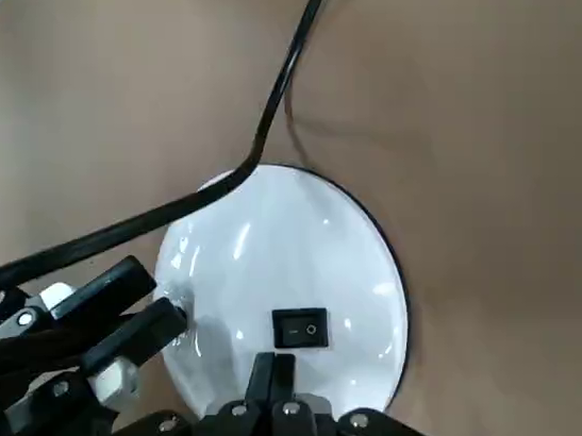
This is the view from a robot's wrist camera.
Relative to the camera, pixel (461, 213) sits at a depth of 15.2 centimeters.
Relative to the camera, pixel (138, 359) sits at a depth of 16.4 centimeters.
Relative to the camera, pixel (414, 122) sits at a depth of 16.1 centimeters.
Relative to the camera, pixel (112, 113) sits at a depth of 26.0 centimeters.
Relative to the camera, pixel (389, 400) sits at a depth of 15.9 centimeters.
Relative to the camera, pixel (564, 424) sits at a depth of 13.4 centimeters.
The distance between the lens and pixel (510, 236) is 14.3 centimeters.
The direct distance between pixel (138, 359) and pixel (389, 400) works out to 10.1 centimeters.
